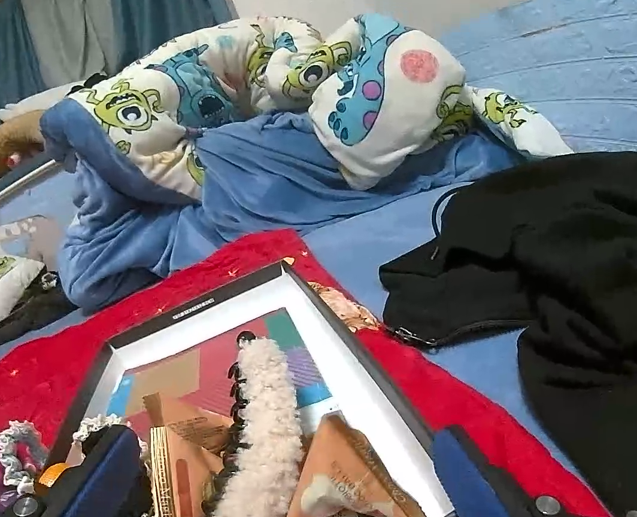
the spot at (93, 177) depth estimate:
69.3 cm
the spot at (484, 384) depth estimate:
19.6 cm
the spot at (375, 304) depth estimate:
34.2 cm
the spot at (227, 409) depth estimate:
22.0 cm
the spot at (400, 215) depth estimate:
60.6 cm
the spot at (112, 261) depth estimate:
70.1 cm
